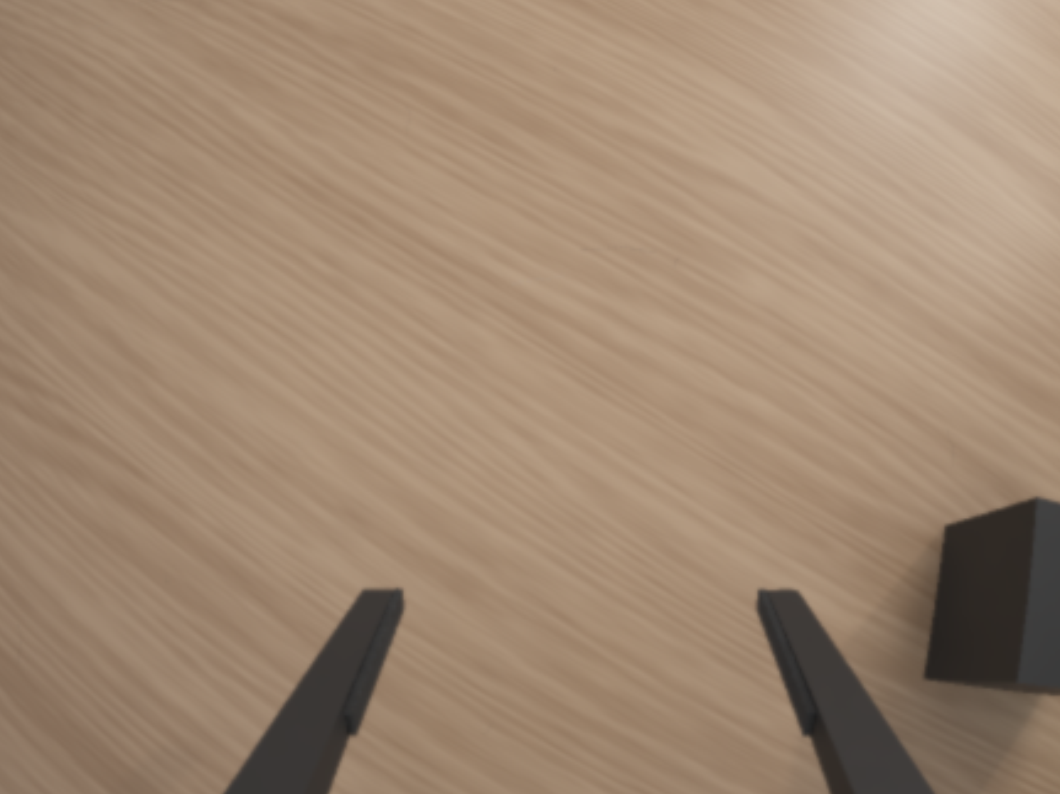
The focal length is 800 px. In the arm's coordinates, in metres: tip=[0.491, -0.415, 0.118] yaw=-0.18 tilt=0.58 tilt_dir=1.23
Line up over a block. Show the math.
Block: at (1046, 601)
Spot straight below the gripper: (559, 609)
Offset right in the picture ≈ 0.106 m
Offset up in the picture ≈ -0.005 m
Picture right, in the arm's axes = (cos(yaw), sin(yaw)) = (cos(-0.18), sin(-0.18)) = (0.984, -0.179)
Picture up, in the arm's axes = (-sin(yaw), cos(yaw)) = (0.179, 0.984)
Move = offset right * picture right + offset up * picture up = 0.106 * (0.984, -0.179) + (-0.005) * (0.179, 0.984) = (0.103, -0.024) m
Target = tip + move = (0.491, -0.415) + (0.103, -0.024) = (0.594, -0.439) m
Distance to move = sqrt(0.103^2 + (-0.024)^2) = 0.106 m
Lined up before the move (within 0.02 m)? 0.106 >= 0.02, so no
